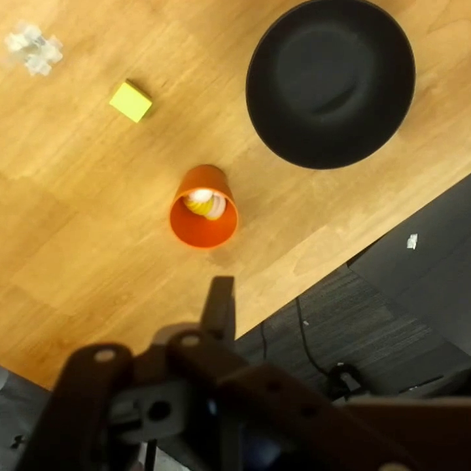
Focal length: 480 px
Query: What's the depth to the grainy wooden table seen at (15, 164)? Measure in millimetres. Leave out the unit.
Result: 557
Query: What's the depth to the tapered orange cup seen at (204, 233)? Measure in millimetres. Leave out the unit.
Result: 560
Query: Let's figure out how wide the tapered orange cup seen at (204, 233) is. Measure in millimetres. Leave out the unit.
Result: 80
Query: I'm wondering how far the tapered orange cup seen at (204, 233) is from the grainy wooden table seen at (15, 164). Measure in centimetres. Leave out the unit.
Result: 23.3
